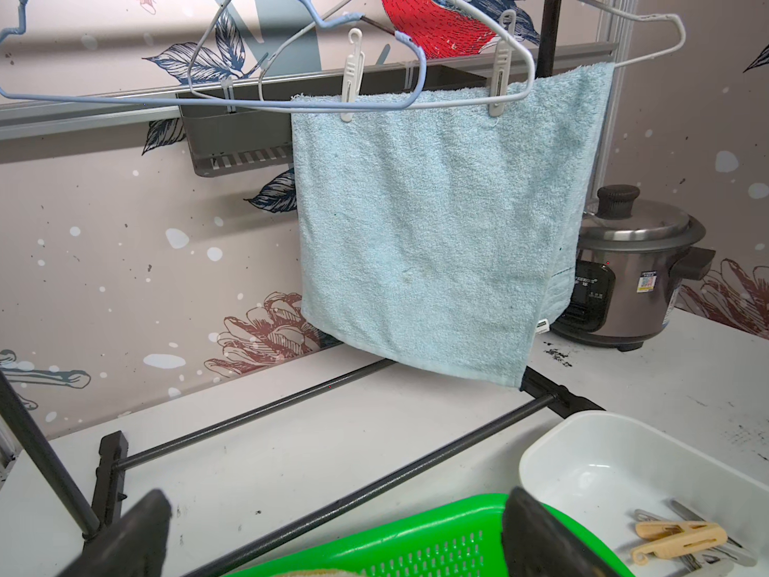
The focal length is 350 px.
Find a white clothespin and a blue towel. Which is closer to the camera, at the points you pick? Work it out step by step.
White clothespin: at (354, 61), depth ≈ 33.9 cm
Blue towel: at (440, 198), depth ≈ 38.5 cm
Depths: 33.9 < 38.5
Closer to the camera: white clothespin
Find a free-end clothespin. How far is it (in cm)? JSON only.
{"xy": [689, 539], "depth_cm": 29.8}
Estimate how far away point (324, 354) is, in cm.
65.3
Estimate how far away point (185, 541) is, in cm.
38.0
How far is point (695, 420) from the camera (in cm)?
43.0
